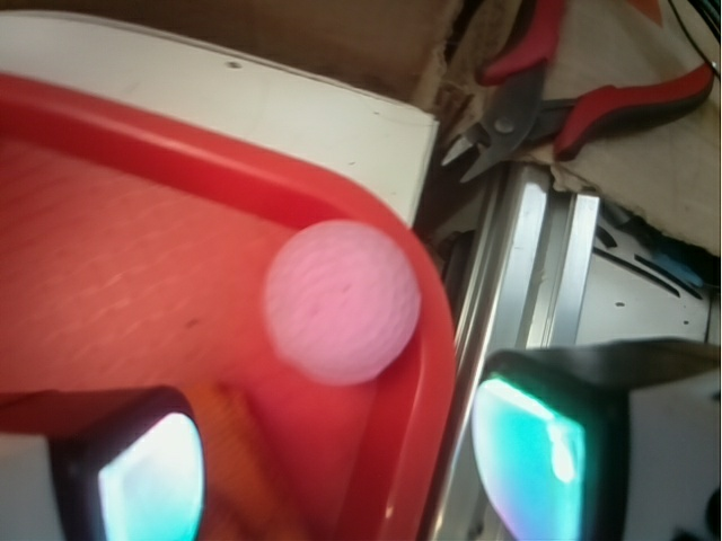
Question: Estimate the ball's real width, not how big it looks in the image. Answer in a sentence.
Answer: From the image, the width of the ball is estimated at 0.040 m.

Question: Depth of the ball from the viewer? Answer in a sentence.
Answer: The ball has a depth from the camera of 0.087 m.

